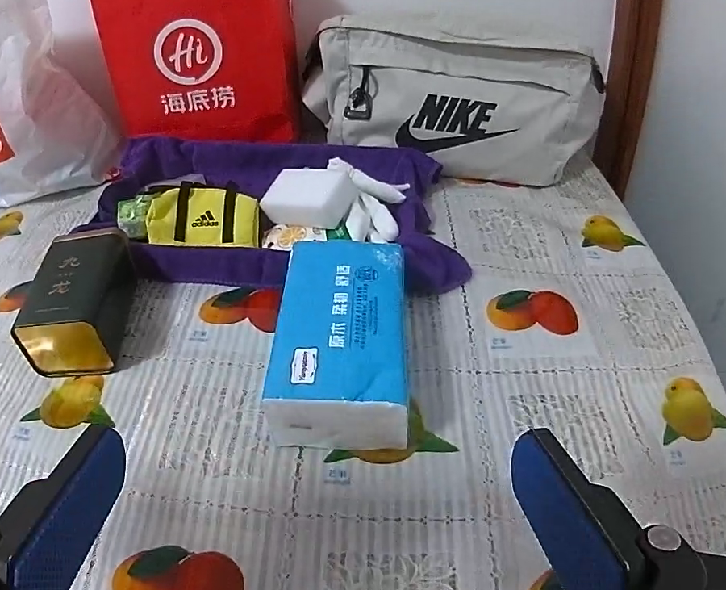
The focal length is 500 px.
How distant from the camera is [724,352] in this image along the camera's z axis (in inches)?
19.96

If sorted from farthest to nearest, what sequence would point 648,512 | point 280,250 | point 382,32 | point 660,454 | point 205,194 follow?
point 382,32 → point 205,194 → point 280,250 → point 660,454 → point 648,512

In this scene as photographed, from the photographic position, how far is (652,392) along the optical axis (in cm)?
34.9

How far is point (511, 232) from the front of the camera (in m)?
0.500

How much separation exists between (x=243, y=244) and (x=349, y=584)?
310 millimetres

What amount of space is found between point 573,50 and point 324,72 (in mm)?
302

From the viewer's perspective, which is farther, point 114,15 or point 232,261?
point 114,15

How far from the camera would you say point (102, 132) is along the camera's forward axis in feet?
1.855

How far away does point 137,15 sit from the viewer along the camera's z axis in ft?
1.543

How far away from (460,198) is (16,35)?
549 millimetres

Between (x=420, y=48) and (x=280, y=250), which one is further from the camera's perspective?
(x=420, y=48)

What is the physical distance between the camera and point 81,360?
34.9 centimetres

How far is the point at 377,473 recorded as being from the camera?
0.306 m

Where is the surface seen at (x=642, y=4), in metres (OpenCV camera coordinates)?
(0.415, -0.414, 0.546)

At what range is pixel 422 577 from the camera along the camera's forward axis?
0.832 feet

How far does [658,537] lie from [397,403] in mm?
221

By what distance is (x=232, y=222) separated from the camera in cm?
45.6

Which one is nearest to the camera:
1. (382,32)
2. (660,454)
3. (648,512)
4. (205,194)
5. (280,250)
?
(648,512)

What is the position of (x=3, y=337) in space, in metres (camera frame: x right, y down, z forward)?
(-0.343, 0.042, 0.386)

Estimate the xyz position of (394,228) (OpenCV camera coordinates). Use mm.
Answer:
(28, -60, 446)

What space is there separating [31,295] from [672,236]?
0.777 meters

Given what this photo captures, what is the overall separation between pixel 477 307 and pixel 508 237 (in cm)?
11.8

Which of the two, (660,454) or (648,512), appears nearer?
(648,512)
